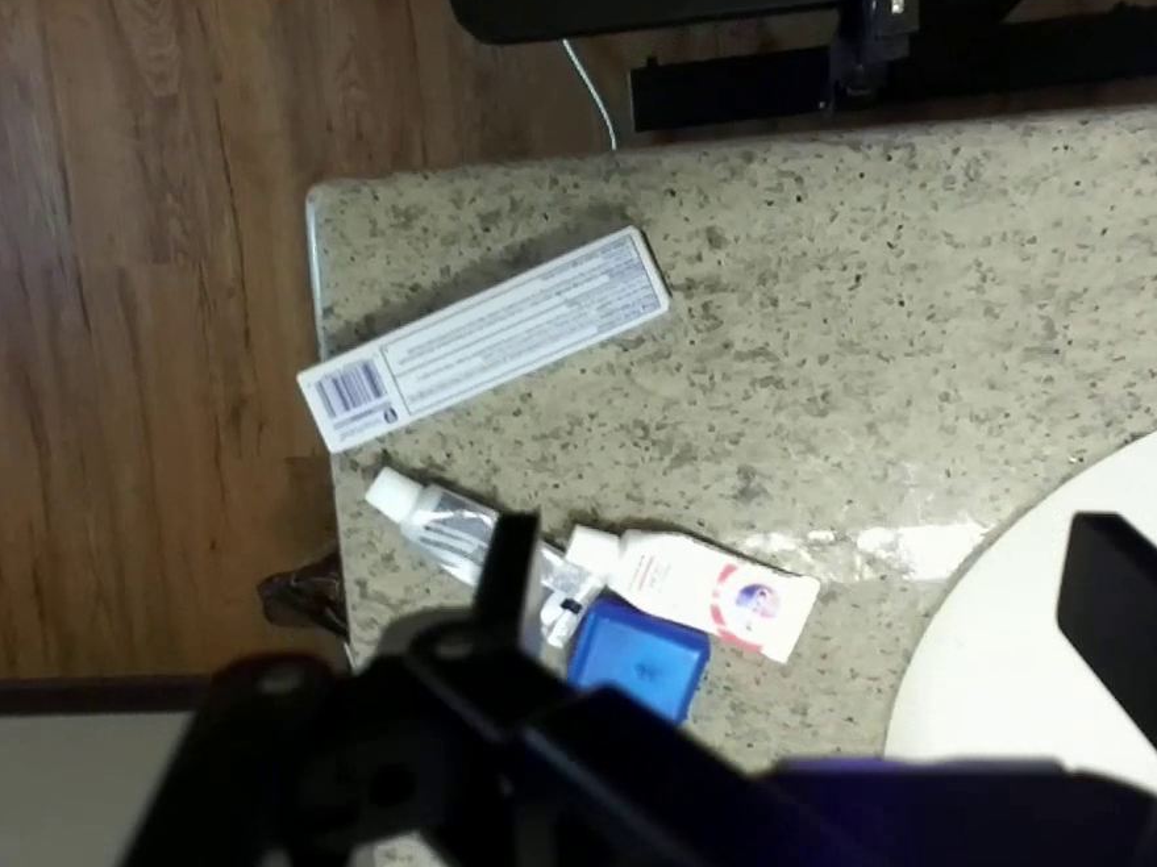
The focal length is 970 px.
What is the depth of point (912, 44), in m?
1.076
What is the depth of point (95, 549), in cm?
137.7
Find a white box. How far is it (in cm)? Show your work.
Position in the image: (589, 295)
Edge pixels: (313, 417), (655, 266)
Size in the image = sqrt((655 - 313)^2 + (417 - 266)^2) = 374 px
Real size ≈ 14.4 cm
Depth = focal length * real size / size in the image = 970 * 14.4 / 374 = 37.3 cm
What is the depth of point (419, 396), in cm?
36.8
